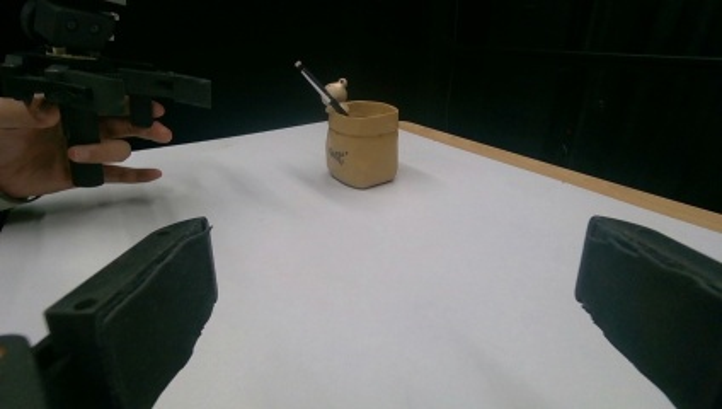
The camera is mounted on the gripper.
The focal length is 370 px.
Of point (377,328) and point (629,270), the more distant from the viewpoint is point (377,328).
Looking at point (564,241) and point (528,179), the one further back is point (528,179).
Point (528,179) lies at a distance from point (552,380) of about 28cm.
Comparing how far point (137,276) and point (552,380) are from the camera, the nearer is point (137,276).
